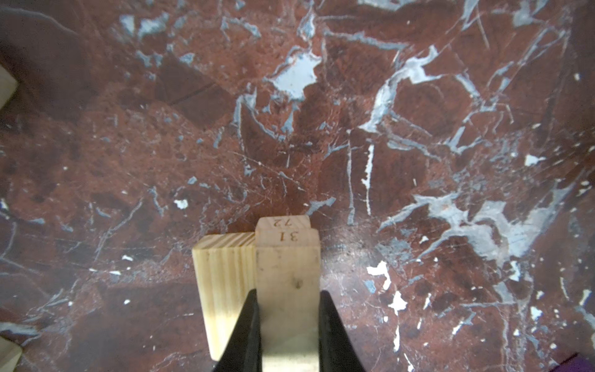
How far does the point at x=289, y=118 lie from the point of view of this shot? ~9.5 centimeters.
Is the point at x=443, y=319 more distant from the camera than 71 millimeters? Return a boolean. True
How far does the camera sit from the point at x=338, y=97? ~9.3 centimeters.
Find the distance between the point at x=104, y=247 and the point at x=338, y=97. ~13.6 centimeters.
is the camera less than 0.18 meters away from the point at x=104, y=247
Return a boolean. True
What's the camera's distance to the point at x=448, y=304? ~12.0 centimeters.
